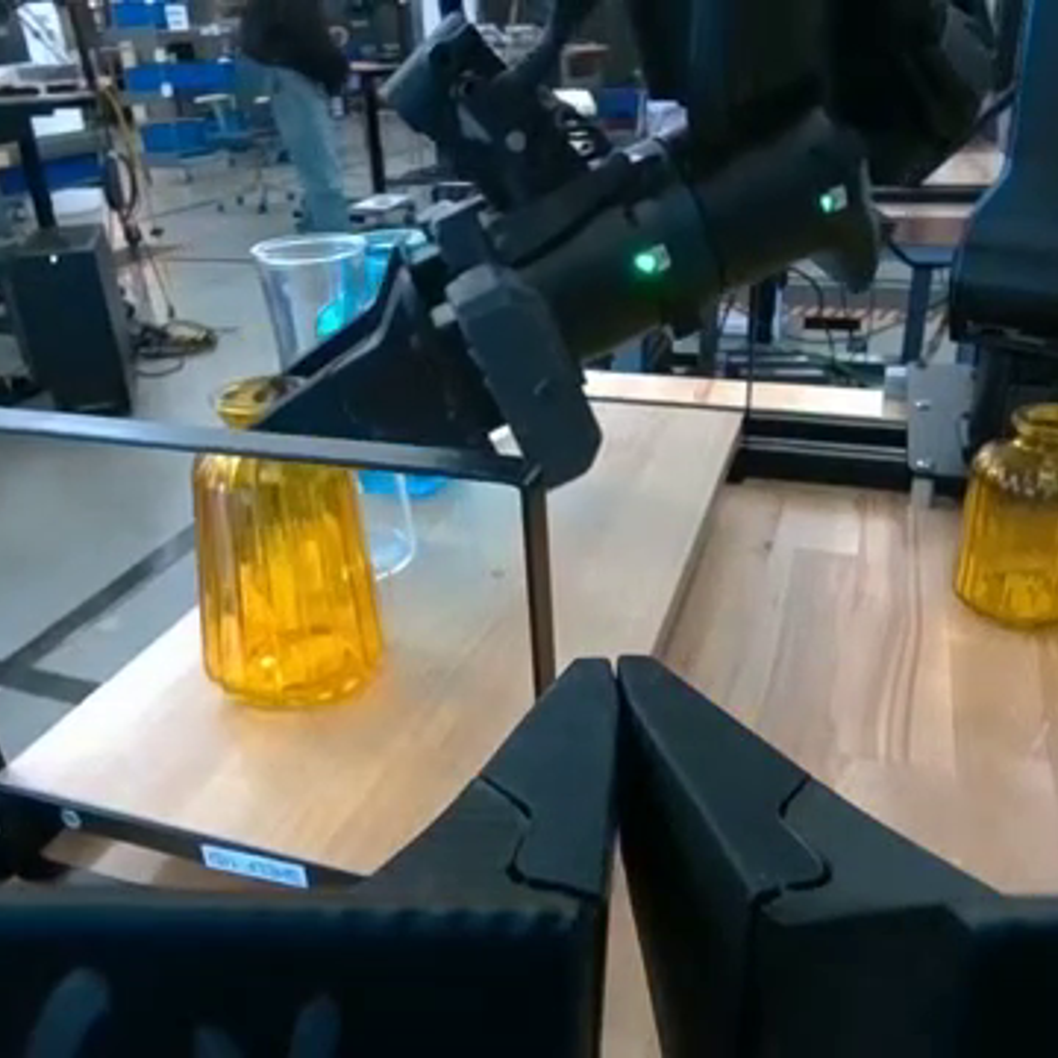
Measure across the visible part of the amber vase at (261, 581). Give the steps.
Physical span ≈ 6.1 cm
Edges: (201, 585), (371, 574)
Apparent span = √((371 - 201)² + (585 - 574)²) = 170 px
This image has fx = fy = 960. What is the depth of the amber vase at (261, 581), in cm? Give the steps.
Depth = focal length × physical span / apparent span = 960 × 6.1 / 170 = 34.4 cm
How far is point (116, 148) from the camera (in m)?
5.073
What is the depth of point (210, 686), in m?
0.365
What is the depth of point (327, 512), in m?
0.337
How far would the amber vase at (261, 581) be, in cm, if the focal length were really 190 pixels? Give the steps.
Depth = focal length × physical span / apparent span = 190 × 6.1 / 170 = 6.8 cm
